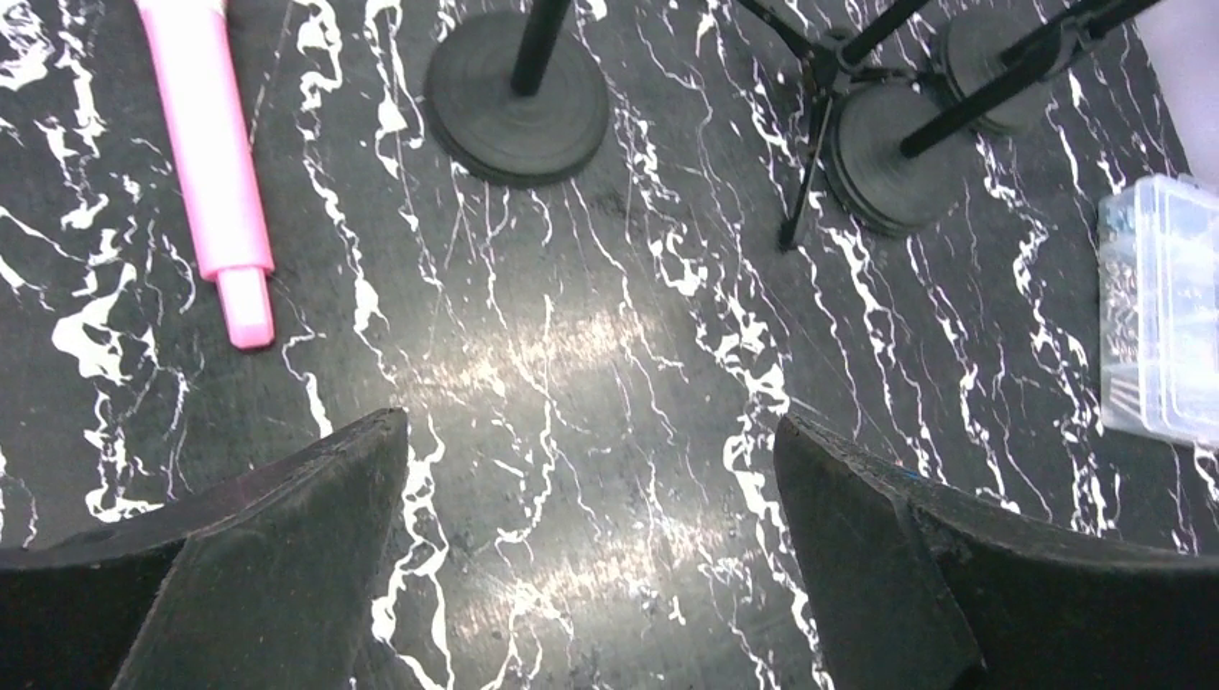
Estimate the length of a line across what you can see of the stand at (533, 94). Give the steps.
Actual span ≈ 10.9 cm
Edge pixels: (429, 123), (602, 76)
Span in pixels = √((602 − 429)² + (123 − 76)²) = 179 px
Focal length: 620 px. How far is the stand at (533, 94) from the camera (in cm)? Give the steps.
Distance = focal length × actual span ÷ span in pixels = 620 × 10.9 ÷ 179 = 37.8 cm
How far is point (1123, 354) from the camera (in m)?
0.472
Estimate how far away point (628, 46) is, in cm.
40.7
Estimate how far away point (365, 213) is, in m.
0.340
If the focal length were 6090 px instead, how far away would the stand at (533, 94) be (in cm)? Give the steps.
Distance = focal length × actual span ÷ span in pixels = 6090 × 10.9 ÷ 179 = 370.8 cm
